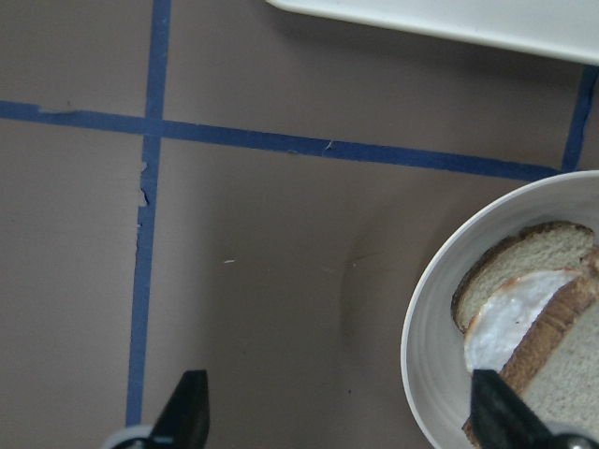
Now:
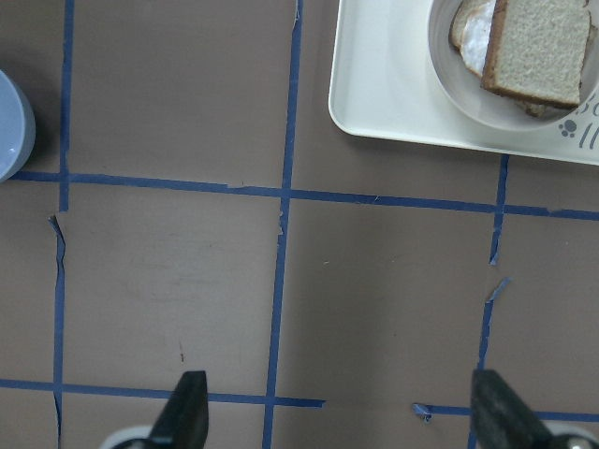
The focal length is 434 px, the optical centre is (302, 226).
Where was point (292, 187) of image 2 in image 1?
[165, 116]
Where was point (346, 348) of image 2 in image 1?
[264, 411]
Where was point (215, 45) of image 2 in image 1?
out of view
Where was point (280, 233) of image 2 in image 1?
[142, 203]
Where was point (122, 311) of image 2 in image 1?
out of view
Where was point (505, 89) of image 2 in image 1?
out of view
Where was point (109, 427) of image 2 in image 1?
out of view
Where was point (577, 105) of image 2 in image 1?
out of view
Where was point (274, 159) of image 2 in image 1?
[129, 57]
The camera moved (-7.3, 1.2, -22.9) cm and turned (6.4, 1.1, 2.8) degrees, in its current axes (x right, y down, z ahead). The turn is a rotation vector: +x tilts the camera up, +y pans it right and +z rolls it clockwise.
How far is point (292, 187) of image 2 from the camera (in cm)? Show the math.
Match in image 1: (165, 116)
Lens distortion: small
With the camera's turn undone = (165, 116) rotated by (-6.4, -1.1, -2.8) degrees = (155, 173)
Disparity in x = 155 - 292 = -137 px
Pixels from centre = 155 - 302 = -147 px
Depth = (focal length * move right - pixels from centre * move ahead) / disparity = (434 * (-7.3) - (-147) * (-22.9)) / (-137) = (-3168.2 - 3366.3) / (-137) = -6534.5 / (-137) = 47.7 cm
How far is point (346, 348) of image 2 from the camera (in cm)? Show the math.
Match in image 1: (264, 411)
Lens distortion: small
With the camera's turn undone = (264, 411) rotated by (-6.4, -1.1, -2.8) degrees = (264, 474)
Disparity in y = 474 - 348 = 126 px
Pixels from centre = 474 - 226 = 248 px
Depth = (focal length * move down - pixels from centre * move ahead) / disparity = (434 * 1.2 - 248 * (-22.9)) / 126 = (520.8 - (-5679.2)) / 126 = 6200 / 126 = 49.2 cm
